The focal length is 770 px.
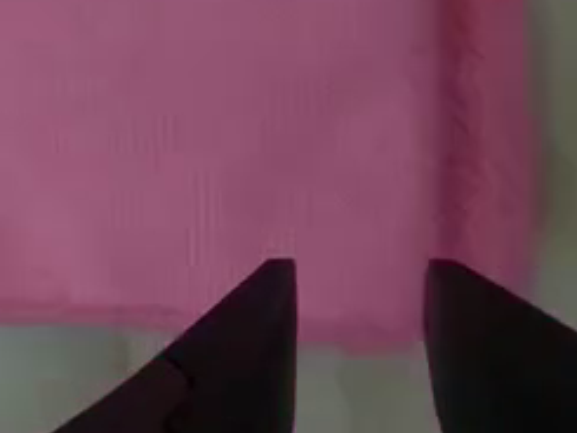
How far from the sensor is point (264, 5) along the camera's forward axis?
14.1 centimetres

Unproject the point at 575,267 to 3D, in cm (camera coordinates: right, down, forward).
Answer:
(5.3, 0.9, 14.0)

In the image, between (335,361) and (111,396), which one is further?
(335,361)

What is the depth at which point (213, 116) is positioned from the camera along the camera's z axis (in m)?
0.15

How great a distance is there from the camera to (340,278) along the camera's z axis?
0.15 m

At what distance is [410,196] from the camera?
144 mm

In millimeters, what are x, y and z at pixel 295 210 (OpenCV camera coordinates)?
(2, -1, 151)

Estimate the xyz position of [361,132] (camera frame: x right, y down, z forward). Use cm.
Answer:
(1.4, -1.6, 14.3)

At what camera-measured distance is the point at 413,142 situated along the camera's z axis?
5.55 inches

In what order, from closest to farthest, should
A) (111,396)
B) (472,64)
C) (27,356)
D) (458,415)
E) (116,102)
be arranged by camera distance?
(111,396)
(458,415)
(472,64)
(116,102)
(27,356)

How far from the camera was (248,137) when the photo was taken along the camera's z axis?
149 mm

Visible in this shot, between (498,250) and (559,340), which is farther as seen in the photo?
(498,250)

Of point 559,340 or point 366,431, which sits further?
point 366,431

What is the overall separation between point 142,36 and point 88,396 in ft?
0.28

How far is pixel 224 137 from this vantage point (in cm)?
15.1

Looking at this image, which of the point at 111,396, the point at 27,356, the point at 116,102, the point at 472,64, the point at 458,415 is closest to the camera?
the point at 111,396

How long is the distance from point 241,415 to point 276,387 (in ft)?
0.06

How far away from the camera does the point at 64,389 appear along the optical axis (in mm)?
180

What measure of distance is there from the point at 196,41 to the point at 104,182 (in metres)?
0.04

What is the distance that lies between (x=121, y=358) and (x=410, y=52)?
3.65 inches

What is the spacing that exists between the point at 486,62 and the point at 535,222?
31 millimetres

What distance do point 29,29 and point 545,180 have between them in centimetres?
10.6

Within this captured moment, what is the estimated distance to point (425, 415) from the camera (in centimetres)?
15.7
